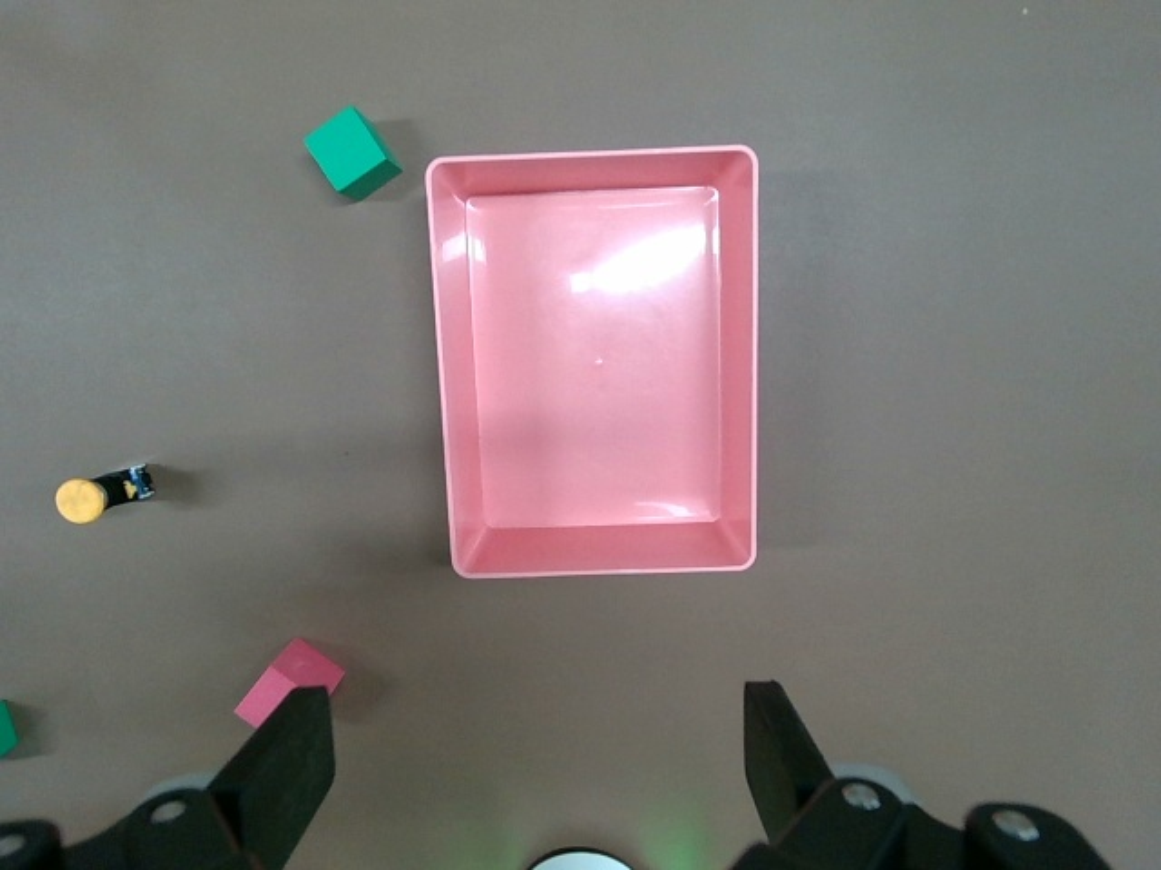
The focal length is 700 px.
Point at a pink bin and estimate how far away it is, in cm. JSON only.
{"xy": [594, 272], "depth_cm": 61.5}
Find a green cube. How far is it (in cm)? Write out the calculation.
Pixel: (356, 162)
Edges: (326, 174), (377, 137)
Span in the image = sqrt((377 - 326)**2 + (174 - 137)**2) = 63 px
Real span ~ 5.1 cm
Distance from the camera = focal length * real span / span in the image = 700 * 5.1 / 63 = 56.7 cm
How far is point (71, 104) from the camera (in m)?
0.601
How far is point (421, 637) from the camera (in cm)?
68.0
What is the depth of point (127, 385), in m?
0.643
